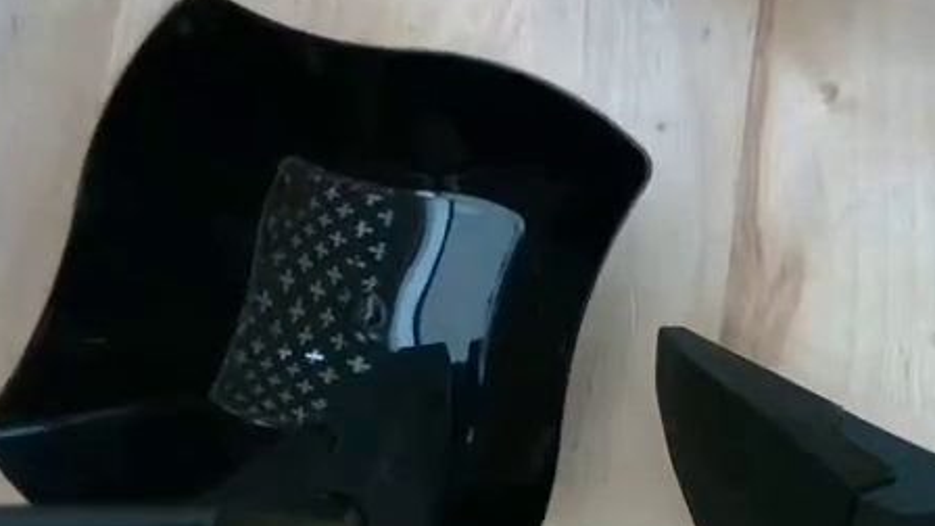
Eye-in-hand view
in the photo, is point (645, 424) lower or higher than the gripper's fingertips lower
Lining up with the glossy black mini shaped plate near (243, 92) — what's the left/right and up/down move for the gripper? left 5.6 centimeters, then up 3.7 centimeters
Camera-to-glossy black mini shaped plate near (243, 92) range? 12.7 centimeters
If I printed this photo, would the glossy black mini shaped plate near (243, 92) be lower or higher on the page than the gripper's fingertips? higher
